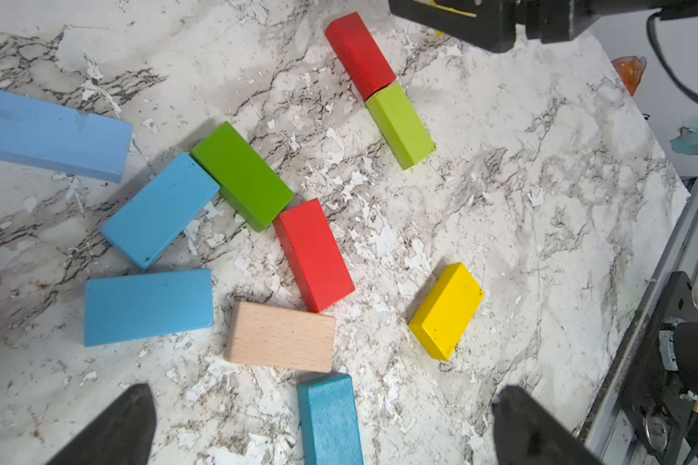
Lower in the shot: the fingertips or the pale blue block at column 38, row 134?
In the shot, the fingertips appear lower than the pale blue block at column 38, row 134.
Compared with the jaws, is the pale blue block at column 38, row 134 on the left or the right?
Left, no doubt.
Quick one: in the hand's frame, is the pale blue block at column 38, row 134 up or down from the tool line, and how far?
Go 2.2 cm up.
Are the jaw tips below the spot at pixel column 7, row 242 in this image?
Yes.
